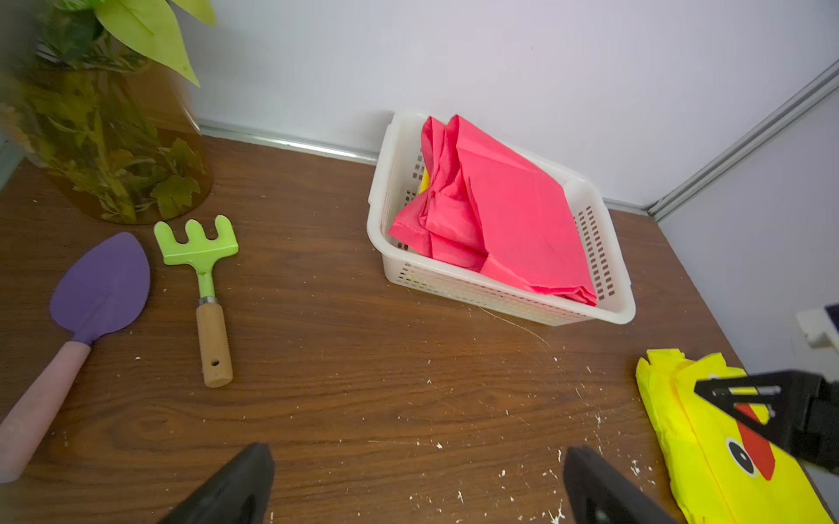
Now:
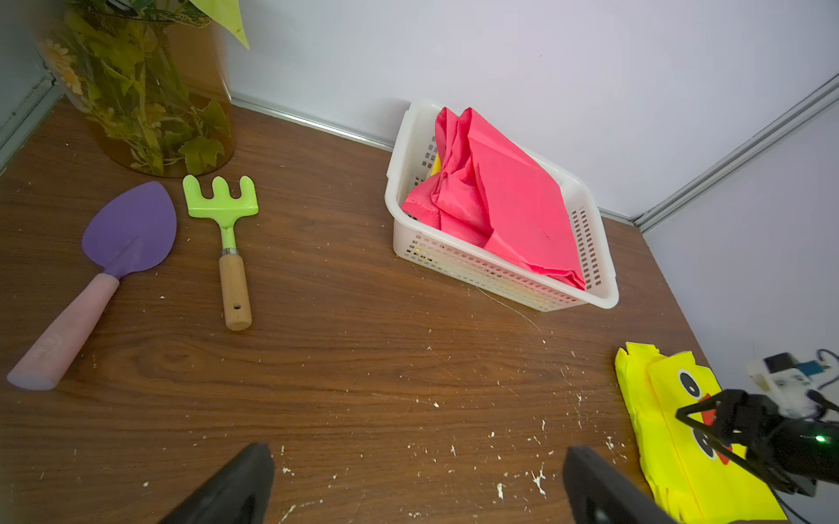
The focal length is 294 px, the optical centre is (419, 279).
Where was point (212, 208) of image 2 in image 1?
[188, 252]
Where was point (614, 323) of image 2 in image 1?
[632, 328]
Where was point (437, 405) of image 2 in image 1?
[440, 446]
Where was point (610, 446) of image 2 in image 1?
[636, 471]
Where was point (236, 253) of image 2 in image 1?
[214, 301]
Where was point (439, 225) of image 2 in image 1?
[430, 250]
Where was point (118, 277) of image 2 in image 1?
[89, 342]
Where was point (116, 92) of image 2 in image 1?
[72, 144]
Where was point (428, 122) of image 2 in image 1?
[414, 134]
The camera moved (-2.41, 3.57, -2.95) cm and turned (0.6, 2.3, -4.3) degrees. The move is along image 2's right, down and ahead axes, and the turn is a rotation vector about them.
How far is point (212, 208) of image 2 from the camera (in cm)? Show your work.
Match in image 1: (188, 252)
Lens distortion: small
Without the rotation = (188, 252) rotated by (-0.6, -2.3, 4.3) degrees = (171, 236)
Shift in x = 171 - 212 = -41 px
Pixels from centre = 171 - 419 = -248 px
Depth = (focal length · move right - pixels from centre · move ahead) / shift = (294 · (-2.41) - (-248) · (-2.95)) / (-41) = (-708.54 - 731.6) / (-41) = -1440.14 / (-41) = 35.1 cm
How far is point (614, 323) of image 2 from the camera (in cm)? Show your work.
Match in image 1: (632, 328)
Lens distortion: small
Without the rotation = (632, 328) rotated by (-0.6, -2.3, 4.3) degrees = (611, 345)
Shift in y = 345 - 323 = 22 px
Pixels from centre = 345 - 279 = 66 px
Depth = (focal length · move down - pixels from centre · move ahead) / shift = (294 · 3.57 - 66 · (-2.95)) / 22 = (1049.58 - (-194.7)) / 22 = 1244.28 / 22 = 56.6 cm
